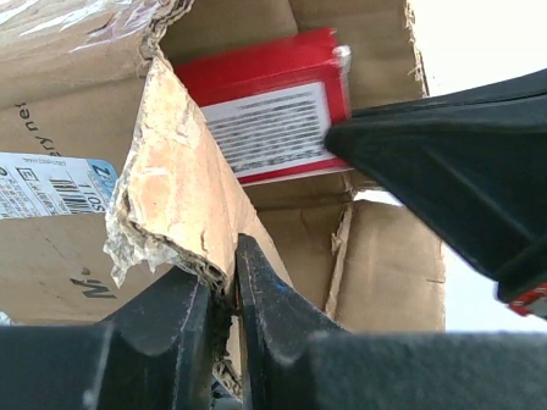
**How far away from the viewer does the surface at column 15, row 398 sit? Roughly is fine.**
It's about 3 cm away.

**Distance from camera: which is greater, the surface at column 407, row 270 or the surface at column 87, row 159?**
The surface at column 407, row 270 lies farther out.

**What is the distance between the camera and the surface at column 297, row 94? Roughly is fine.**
Around 18 cm.

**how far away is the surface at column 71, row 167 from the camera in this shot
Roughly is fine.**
That's 16 cm.

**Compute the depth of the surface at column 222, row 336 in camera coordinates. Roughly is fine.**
11 cm, roughly.

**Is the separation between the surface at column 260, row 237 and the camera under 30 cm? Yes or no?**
yes

